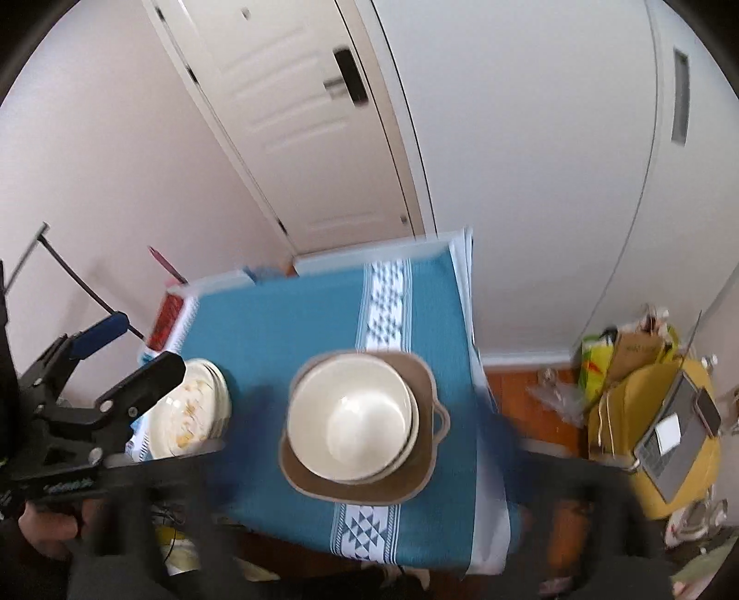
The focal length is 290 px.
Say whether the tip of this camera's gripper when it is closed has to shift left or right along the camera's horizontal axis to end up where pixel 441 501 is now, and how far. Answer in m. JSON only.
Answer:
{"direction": "right", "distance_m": 0.064}

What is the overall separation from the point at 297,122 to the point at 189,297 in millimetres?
955

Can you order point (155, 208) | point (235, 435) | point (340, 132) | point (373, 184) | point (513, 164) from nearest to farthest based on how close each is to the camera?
point (235, 435)
point (513, 164)
point (155, 208)
point (340, 132)
point (373, 184)

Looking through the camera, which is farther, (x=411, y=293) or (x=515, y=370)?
(x=515, y=370)

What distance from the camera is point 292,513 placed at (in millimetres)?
248

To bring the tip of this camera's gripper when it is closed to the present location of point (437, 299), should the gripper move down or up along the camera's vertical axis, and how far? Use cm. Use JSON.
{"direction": "up", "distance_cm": 5.4}

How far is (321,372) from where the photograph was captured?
9.75 inches

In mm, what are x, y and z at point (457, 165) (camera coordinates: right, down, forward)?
(155, -270, 449)

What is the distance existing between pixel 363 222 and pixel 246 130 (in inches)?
31.90

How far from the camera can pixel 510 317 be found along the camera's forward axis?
30.47 inches

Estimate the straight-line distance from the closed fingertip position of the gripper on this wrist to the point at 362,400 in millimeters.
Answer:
137

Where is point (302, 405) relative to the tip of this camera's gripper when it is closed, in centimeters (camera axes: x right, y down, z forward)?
(-6.4, 4.7, 11.2)

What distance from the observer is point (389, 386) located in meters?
0.240

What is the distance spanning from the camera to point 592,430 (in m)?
0.583

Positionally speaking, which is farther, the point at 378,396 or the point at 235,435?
the point at 235,435

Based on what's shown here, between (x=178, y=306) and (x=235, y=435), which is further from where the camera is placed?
(x=178, y=306)

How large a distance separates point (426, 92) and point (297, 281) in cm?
39.0

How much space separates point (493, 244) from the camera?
0.580 m

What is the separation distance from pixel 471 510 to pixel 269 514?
0.726 feet

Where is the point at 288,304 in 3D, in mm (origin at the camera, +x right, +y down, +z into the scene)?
(-130, -15, 429)

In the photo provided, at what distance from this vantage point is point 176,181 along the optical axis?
2.924 ft

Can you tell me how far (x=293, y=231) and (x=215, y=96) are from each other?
941mm

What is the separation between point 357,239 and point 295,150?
2.118 feet

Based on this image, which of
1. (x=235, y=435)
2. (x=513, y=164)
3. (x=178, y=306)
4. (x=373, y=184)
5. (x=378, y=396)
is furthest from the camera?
(x=373, y=184)

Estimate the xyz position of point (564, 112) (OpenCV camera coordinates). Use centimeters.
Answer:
(33.0, -34.6, 30.7)

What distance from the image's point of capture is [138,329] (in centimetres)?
77.1

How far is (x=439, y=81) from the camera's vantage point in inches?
13.10
